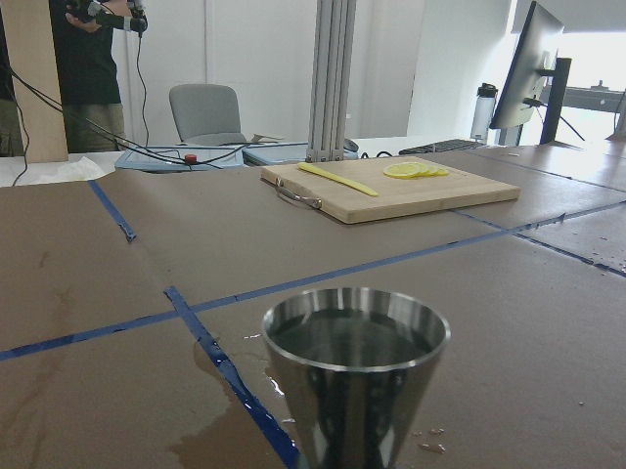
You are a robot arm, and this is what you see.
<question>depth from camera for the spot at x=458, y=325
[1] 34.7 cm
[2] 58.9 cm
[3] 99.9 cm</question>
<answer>[1]</answer>
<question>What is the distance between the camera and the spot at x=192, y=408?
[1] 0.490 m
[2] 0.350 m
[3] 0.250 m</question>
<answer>[3]</answer>
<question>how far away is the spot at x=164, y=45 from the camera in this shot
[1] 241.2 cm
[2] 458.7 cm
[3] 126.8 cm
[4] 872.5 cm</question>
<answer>[1]</answer>
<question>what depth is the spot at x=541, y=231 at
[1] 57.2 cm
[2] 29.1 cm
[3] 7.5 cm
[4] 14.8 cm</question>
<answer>[1]</answer>
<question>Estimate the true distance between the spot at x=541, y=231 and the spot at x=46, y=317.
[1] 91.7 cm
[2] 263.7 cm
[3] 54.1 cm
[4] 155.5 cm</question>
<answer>[3]</answer>
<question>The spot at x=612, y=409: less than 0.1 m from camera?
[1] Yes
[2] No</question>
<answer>[2]</answer>
